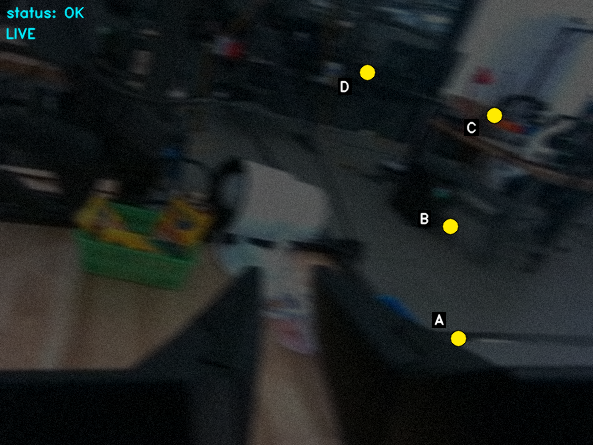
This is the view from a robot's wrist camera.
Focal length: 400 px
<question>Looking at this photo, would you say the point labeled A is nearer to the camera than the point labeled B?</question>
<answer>Yes.</answer>
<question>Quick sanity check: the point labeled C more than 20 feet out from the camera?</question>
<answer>No.</answer>
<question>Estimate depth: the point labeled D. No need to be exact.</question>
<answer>16 feet.</answer>
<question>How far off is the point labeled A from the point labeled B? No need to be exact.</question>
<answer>5 feet.</answer>
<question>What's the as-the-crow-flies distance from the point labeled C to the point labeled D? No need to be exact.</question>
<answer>6 feet.</answer>
